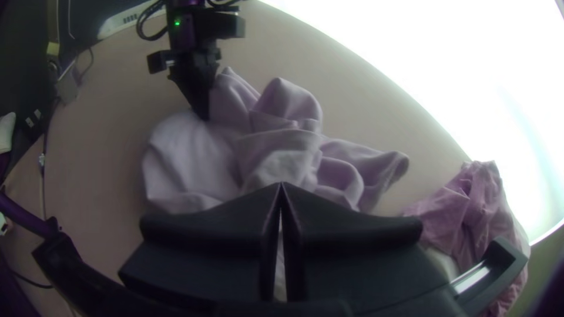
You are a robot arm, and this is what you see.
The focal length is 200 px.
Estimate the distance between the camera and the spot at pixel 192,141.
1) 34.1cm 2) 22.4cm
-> 2) 22.4cm
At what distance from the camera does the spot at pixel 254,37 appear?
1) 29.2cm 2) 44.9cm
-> 2) 44.9cm
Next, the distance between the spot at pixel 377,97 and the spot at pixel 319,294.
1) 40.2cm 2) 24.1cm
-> 1) 40.2cm
